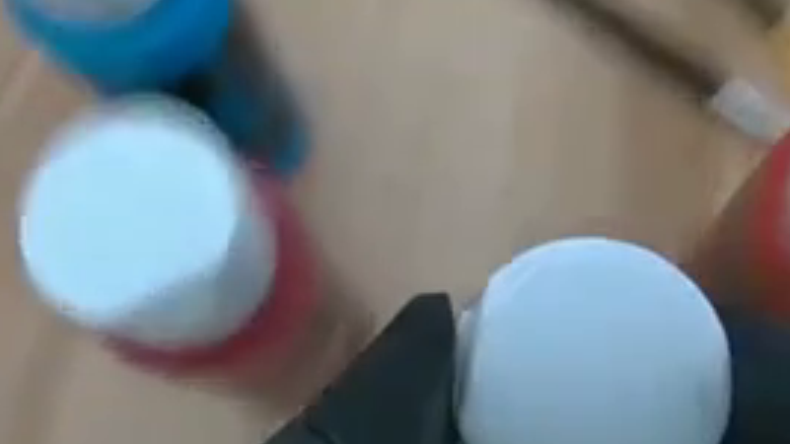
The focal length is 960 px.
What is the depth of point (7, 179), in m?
0.218
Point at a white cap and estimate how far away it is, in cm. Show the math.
Pixel: (146, 232)
Endpoints: (88, 114), (190, 344)
Size in the image = sqrt((190 - 88)^2 + (344 - 114)^2) = 252 px
Actual size: about 3.1 cm
Depth = focal length * actual size / size in the image = 960 * 3.1 / 252 = 11.8 cm
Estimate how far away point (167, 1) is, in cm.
14.5
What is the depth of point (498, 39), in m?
0.227
